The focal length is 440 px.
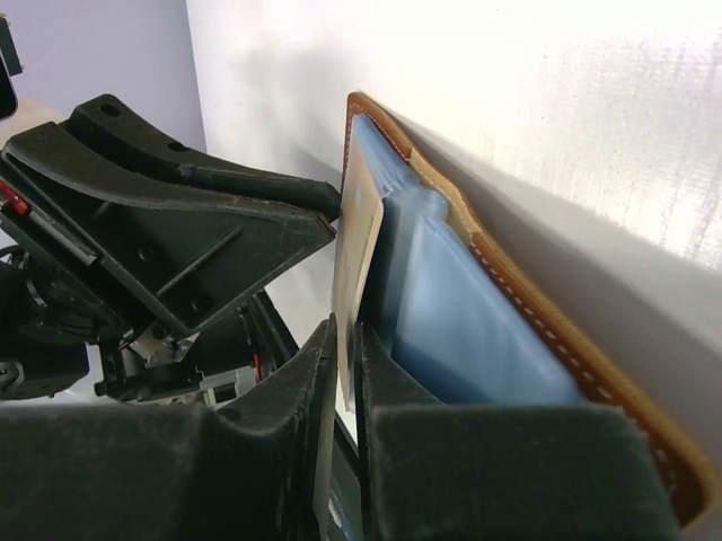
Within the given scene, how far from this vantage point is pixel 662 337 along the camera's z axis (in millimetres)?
78

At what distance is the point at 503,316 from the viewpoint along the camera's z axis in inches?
3.53

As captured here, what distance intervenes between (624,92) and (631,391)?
5.2cm

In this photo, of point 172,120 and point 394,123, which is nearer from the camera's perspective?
point 394,123

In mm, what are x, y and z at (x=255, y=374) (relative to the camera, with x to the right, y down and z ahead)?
(-120, 112, 488)

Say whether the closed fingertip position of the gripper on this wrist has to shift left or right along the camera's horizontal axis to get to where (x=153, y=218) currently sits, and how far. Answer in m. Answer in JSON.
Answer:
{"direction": "left", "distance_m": 0.076}

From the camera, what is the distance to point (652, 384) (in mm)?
82

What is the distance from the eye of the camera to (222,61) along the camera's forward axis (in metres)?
0.396

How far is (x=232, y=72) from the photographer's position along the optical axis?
0.365m

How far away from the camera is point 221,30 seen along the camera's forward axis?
1.229 ft

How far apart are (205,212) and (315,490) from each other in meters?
0.112

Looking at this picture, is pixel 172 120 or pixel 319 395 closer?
pixel 319 395

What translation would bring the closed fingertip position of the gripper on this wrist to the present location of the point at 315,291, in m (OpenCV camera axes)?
(-0.023, -0.009, 0.117)

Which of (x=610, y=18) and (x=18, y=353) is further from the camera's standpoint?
(x=18, y=353)

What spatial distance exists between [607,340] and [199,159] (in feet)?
0.542

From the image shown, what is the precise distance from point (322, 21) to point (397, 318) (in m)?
0.136

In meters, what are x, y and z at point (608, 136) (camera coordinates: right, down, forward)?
(0.045, -0.025, 0.080)

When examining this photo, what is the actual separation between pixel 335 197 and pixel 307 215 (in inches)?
0.68

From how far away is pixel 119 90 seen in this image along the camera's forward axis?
574 millimetres

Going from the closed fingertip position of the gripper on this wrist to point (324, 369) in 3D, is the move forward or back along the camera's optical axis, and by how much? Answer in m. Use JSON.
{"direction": "back", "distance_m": 0.040}

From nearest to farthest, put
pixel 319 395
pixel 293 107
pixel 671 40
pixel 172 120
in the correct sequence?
pixel 671 40 → pixel 319 395 → pixel 293 107 → pixel 172 120

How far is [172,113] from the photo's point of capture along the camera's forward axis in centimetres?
61.2

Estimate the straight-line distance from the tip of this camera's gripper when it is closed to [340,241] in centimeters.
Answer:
4.5

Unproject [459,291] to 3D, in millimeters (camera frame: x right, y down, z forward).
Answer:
(22, 4, 100)

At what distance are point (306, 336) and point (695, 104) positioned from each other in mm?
267

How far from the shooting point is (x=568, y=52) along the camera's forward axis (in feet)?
0.277

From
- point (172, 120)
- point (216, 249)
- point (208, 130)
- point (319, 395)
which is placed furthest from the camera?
point (172, 120)
